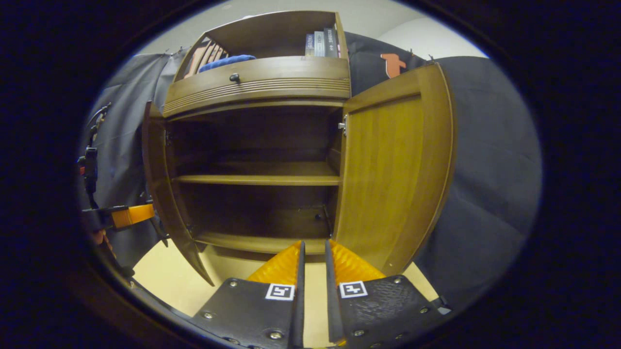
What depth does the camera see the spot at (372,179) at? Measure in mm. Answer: approx. 226 millimetres
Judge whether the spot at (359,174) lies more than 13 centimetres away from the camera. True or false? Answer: true
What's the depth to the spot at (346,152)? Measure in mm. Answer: approx. 351 millimetres
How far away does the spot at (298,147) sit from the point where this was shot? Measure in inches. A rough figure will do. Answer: approx. 25 inches
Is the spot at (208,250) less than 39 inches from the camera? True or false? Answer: true
